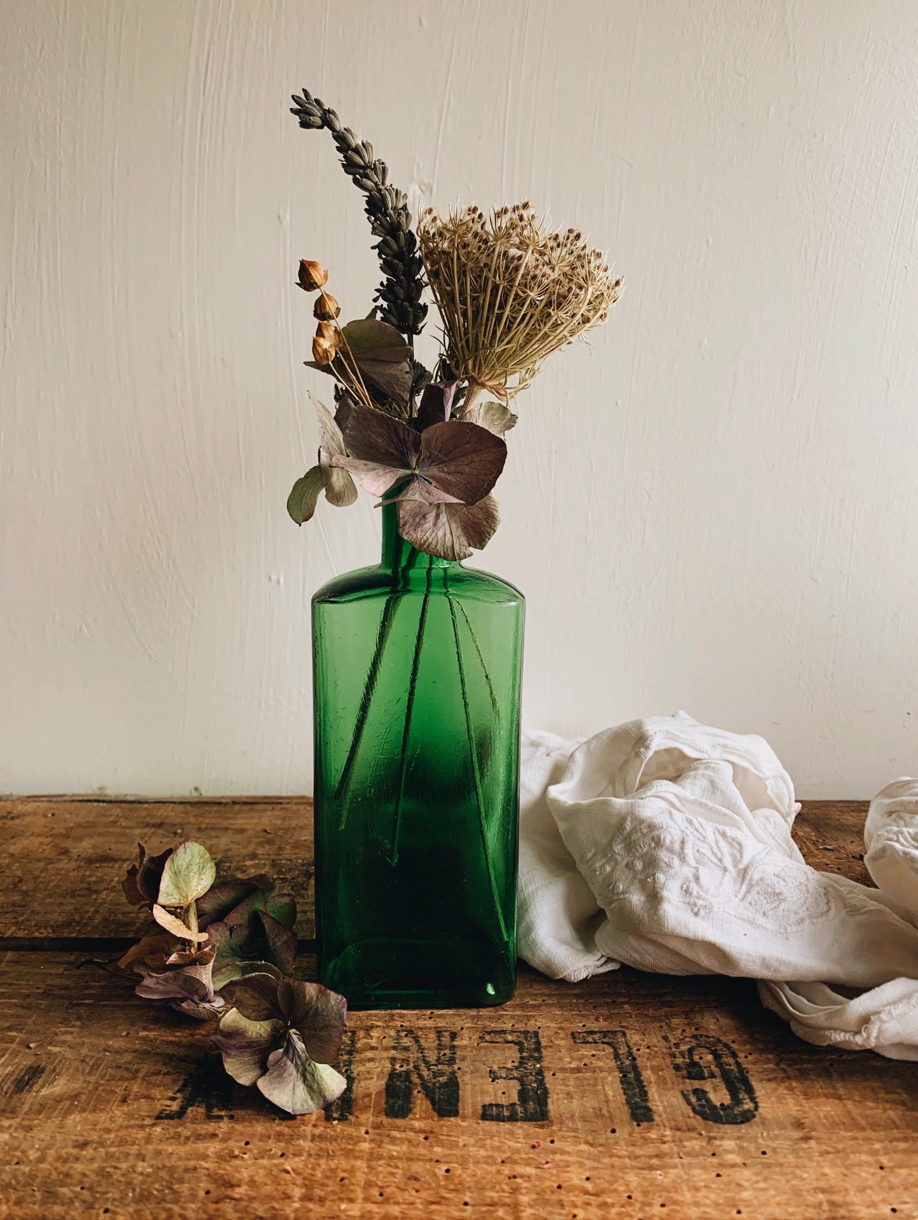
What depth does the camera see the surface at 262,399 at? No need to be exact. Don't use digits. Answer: Five hundred ninety-nine millimetres.
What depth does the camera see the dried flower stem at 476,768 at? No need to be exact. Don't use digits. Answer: Four hundred sixty millimetres.
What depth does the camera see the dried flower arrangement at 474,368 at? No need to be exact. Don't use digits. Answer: Four hundred forty-eight millimetres.
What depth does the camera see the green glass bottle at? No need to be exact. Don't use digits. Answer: Four hundred sixty millimetres.
